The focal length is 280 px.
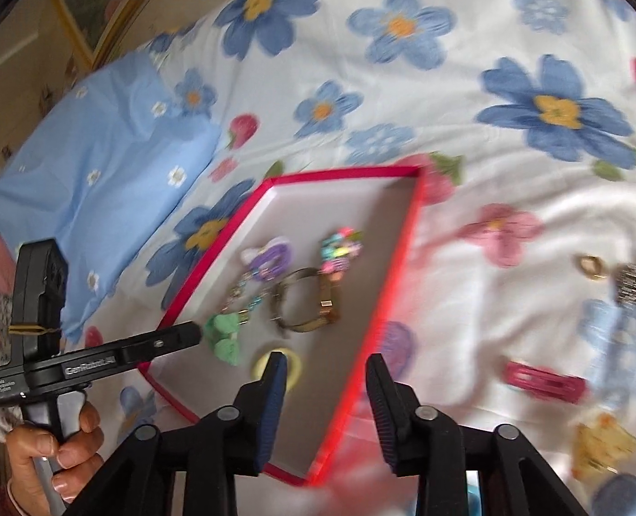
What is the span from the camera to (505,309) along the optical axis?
16.9 cm

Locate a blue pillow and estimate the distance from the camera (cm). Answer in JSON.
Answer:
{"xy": [100, 193], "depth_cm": 56.9}

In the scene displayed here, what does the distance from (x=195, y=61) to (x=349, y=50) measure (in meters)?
0.42

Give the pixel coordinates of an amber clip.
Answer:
[602, 445]

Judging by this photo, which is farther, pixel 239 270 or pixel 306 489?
pixel 239 270

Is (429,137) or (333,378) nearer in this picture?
(333,378)

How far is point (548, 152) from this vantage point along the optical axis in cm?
24.8

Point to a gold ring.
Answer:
[590, 266]

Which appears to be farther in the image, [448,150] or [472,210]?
[448,150]

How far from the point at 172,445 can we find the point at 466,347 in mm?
171

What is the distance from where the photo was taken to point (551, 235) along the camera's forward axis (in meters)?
0.18

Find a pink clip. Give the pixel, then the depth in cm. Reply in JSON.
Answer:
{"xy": [541, 380], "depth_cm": 11.8}

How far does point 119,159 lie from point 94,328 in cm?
48.9

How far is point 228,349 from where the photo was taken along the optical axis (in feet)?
0.71

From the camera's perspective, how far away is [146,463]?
0.05 m

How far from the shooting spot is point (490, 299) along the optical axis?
0.591ft

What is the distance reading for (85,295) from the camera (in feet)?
1.56

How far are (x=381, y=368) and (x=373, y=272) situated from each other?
5.36 inches

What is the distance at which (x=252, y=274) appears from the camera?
277mm

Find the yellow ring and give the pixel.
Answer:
(293, 371)

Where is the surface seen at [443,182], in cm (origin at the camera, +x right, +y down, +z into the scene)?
(14.3, -9.0, 29.6)

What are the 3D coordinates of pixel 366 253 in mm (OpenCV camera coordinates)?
(42, -4, 246)
